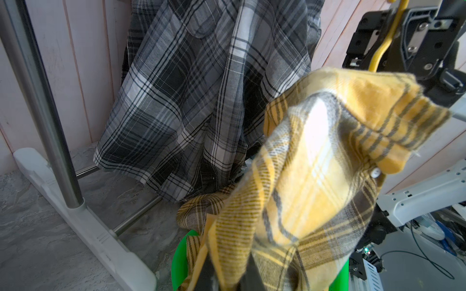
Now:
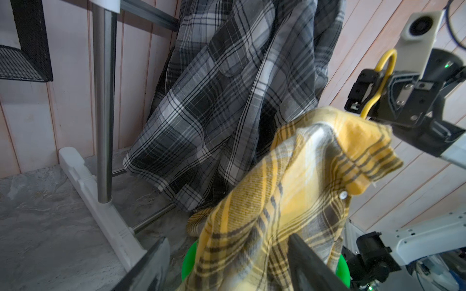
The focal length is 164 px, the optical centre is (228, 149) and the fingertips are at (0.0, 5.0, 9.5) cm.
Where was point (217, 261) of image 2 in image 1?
out of view
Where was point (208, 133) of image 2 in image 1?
[186, 113]
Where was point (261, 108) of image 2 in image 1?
[244, 75]
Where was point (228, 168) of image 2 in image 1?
[213, 151]
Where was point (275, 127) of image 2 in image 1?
[262, 97]
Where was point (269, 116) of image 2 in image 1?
[254, 84]
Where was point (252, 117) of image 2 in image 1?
[233, 87]
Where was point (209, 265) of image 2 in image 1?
out of view
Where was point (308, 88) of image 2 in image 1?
[299, 39]
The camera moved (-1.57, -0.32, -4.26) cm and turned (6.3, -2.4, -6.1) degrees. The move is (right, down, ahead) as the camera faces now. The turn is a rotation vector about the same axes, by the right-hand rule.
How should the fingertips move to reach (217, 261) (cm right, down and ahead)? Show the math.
Match in image 1: out of view, so can't triangulate
Depth by eye ≈ 10.4 cm
Right of the camera ≈ -0.7 cm
Down from the camera ≈ 6.7 cm
Offset = (right, down, depth) - fingertips = (-0.7, 6.7, 10.4) - (0.0, 5.0, 9.5) = (-0.7, 1.7, 0.9) cm
Between the fingers? no
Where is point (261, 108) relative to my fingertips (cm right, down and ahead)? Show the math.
Match in image 1: (244, 75)
Lens distortion: small
With the camera's turn undone = (244, 75) rotated by (-6.3, 2.4, 6.1) degrees = (257, 98)
Shift in y = 98 - 108 = -10 px
Pixels from centre = 98 - 149 = -51 px
Depth = (focal length × move down - pixels from centre × move ahead) / shift = (164 × (-0.32) - (-51) × (-4.26)) / (-10) = (-52.48 - 217.26) / (-10) = -269.74 / (-10) = 27.0 cm
Right of the camera ≈ 5.4 cm
Down from the camera ≈ -6.3 cm
Offset = (right, down, depth) - fingertips = (5.4, -6.3, 27.0) - (0.0, 5.0, 9.5) = (5.4, -11.3, 17.5) cm
Between the fingers? no
